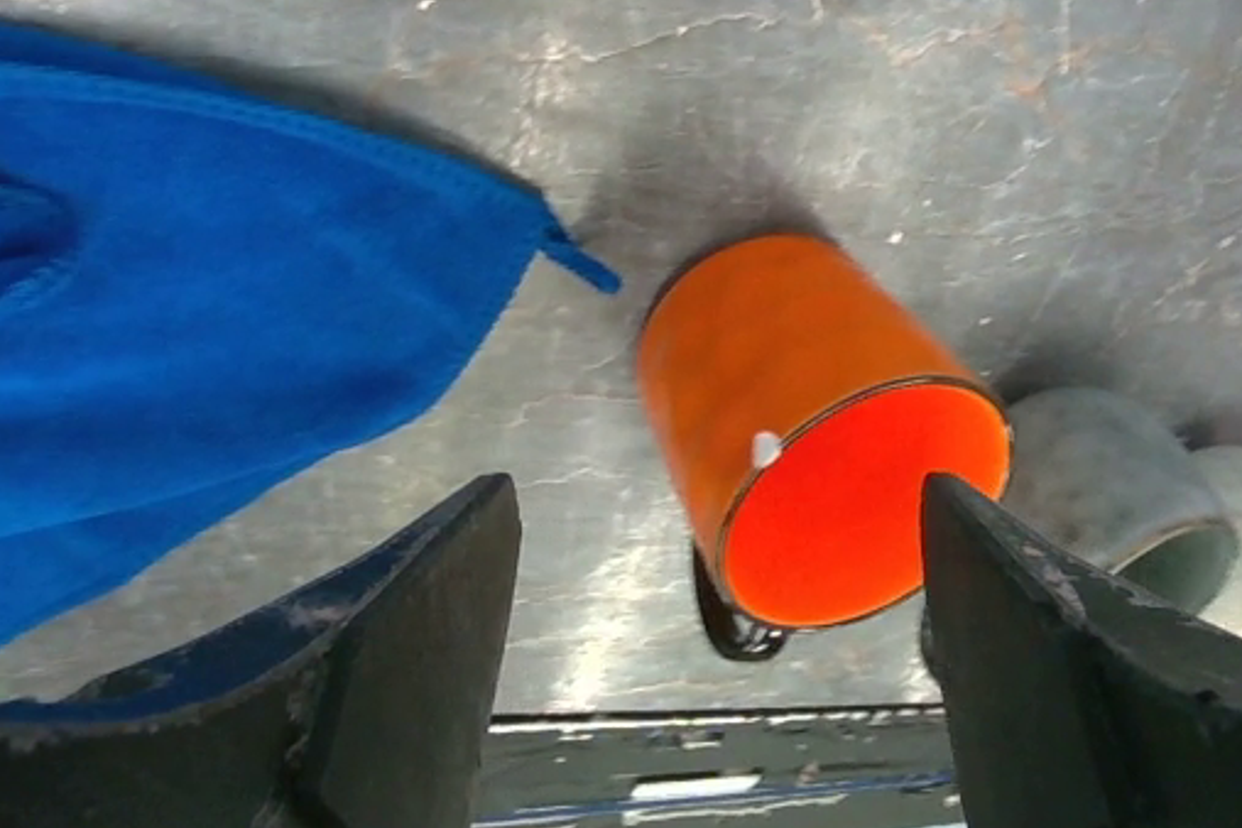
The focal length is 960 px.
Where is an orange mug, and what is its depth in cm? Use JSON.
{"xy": [804, 407], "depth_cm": 22.6}
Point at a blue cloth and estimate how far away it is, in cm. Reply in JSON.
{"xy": [202, 285], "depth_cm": 23.4}
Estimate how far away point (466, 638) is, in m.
0.118
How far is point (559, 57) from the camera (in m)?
0.238
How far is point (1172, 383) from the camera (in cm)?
41.7
